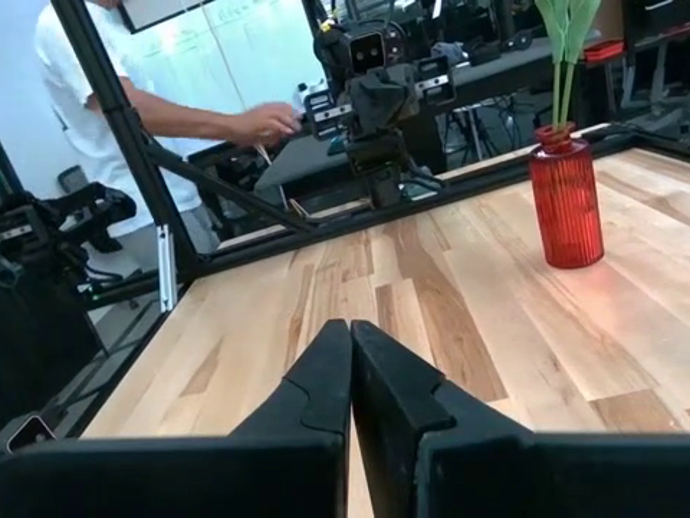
I want the one farther from the camera, pixel (x=68, y=347) or pixel (x=191, y=373). -> Pixel (x=68, y=347)
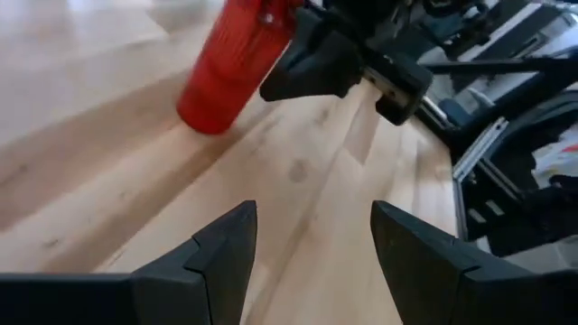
I want the one farther from the camera, pixel (x=130, y=213) or pixel (x=321, y=150). -> Pixel (x=321, y=150)
